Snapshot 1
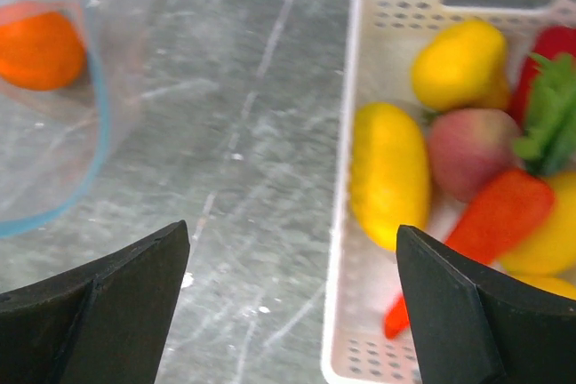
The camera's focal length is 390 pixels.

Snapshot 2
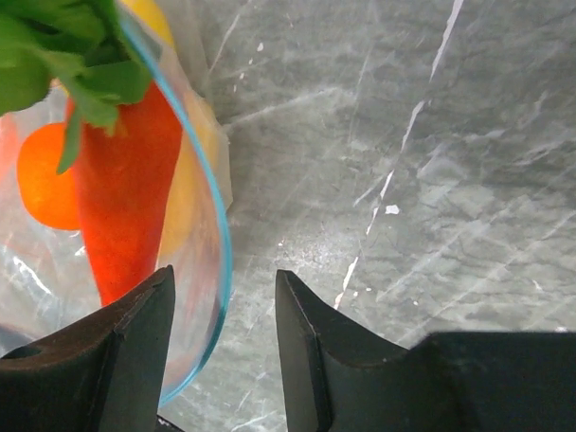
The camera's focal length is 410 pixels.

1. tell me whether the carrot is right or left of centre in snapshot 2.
left
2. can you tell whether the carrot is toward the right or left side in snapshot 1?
right
